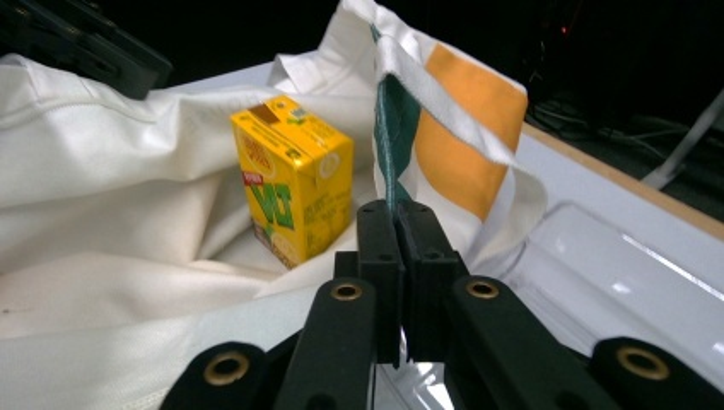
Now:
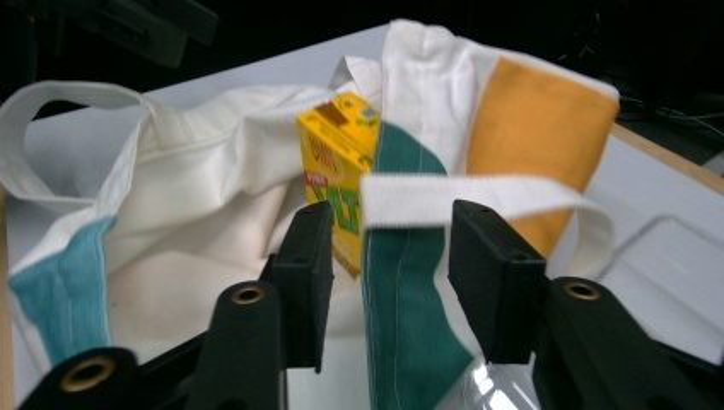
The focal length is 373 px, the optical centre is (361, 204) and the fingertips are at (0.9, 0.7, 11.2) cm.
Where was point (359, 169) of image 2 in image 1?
[288, 163]
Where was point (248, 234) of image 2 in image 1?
[179, 230]
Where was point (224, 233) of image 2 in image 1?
[149, 225]
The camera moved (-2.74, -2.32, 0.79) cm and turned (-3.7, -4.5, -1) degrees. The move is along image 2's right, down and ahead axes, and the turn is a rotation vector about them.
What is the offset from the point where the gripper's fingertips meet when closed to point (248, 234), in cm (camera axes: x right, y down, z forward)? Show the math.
Match in image 1: (179, 230)
Lens distortion: small
With the camera's turn undone = (179, 230) rotated by (3.7, 4.5, 1) degrees = (214, 203)
Parallax in x = 214 - 248 = -34 px
Pixels from centre = 214 - 361 = -147 px
Depth = (focal length * move right - pixels from centre * move ahead) / parallax = (373 * (-2.74) - (-147) * 0.79) / (-34) = (-1022.02 - (-116.13)) / (-34) = -905.89 / (-34) = 26.6 cm
Right of the camera = (x - centre x) * depth / focal length = (248 - 361) * 26.6 / 373 = -8.1 cm
Down from the camera = (y - centre y) * depth / focal length = (234 - 204) * 26.6 / 373 = 2.1 cm
Offset = (right, down, depth) - fingertips = (-8.1, 2.1, 26.6) - (0.9, 0.7, 11.2) = (-9.0, 1.4, 15.4) cm
Would closing now pinch that exact spot? no
